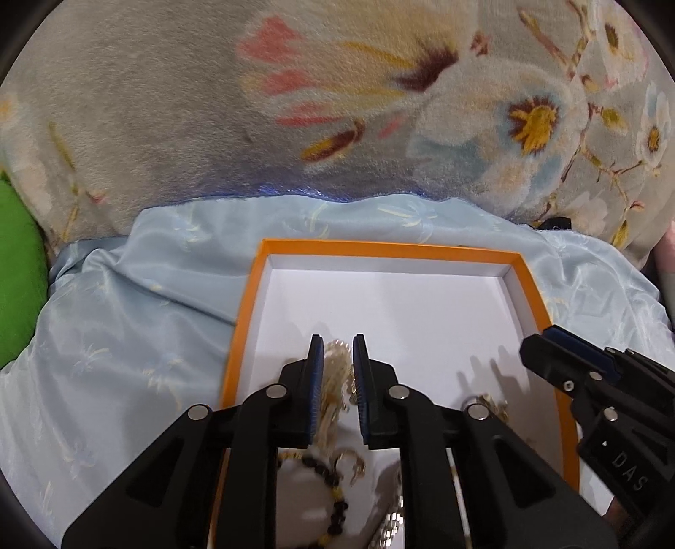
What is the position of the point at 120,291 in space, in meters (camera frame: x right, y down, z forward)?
(-0.196, 0.015, 0.173)

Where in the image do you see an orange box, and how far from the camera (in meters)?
(252, 291), 0.156 meters

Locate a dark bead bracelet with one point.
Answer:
[333,485]

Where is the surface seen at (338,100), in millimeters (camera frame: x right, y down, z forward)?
(0, -130, 164)

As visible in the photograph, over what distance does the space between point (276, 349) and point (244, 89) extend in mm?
186

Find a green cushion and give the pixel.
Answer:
(16,270)

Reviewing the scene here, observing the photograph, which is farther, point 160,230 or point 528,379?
point 160,230

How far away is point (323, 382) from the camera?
0.139 metres

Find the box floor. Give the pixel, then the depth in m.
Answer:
(401, 291), 0.185 m

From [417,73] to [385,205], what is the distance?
0.111 m

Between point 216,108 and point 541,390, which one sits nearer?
point 541,390

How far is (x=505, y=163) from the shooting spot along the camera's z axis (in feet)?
0.656

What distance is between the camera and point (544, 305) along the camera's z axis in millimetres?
145

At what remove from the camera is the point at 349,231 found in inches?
7.35

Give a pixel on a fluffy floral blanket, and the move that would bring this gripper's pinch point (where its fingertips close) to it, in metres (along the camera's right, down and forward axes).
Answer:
[337, 105], offset (0.000, -0.162, 0.036)

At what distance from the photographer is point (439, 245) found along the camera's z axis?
0.577 feet

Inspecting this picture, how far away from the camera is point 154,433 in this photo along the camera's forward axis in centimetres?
11.5

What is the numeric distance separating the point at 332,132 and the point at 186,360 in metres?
0.206

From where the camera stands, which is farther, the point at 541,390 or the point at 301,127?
the point at 301,127

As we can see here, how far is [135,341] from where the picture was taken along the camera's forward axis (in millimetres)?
156

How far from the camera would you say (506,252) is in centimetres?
17.5

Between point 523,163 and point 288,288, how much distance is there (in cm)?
25.8
